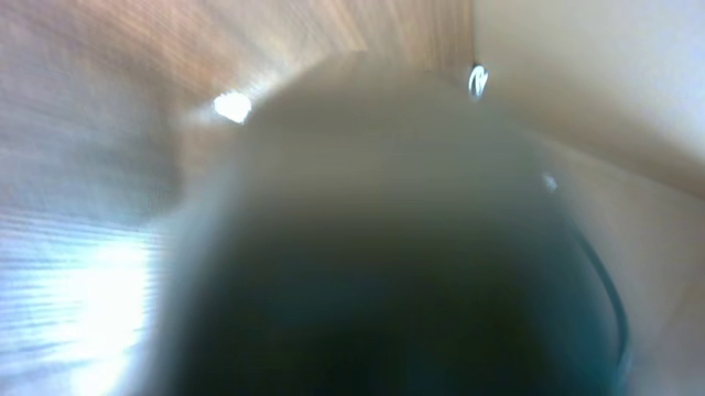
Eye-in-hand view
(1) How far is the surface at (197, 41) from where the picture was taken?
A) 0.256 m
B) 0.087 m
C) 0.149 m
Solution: A)
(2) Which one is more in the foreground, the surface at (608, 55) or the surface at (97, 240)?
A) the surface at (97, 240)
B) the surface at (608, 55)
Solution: A)
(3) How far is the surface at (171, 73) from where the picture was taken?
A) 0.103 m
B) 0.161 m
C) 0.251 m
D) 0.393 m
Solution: C)
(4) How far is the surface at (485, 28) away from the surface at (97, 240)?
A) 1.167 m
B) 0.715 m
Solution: B)
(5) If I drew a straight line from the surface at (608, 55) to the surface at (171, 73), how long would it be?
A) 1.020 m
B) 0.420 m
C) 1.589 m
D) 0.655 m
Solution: D)
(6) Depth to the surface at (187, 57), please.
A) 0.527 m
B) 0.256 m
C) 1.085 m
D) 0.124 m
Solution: B)
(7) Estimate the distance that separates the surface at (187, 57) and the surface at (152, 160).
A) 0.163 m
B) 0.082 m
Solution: B)
